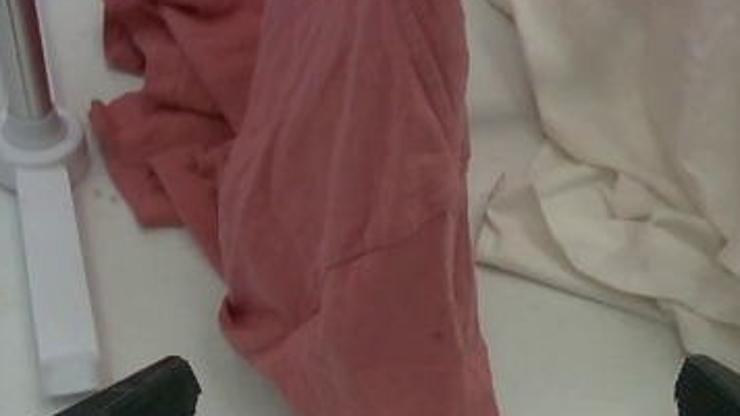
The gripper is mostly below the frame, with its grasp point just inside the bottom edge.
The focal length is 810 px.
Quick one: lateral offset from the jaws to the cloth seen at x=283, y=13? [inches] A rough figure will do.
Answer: left: 3
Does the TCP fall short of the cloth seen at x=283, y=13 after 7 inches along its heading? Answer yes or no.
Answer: yes
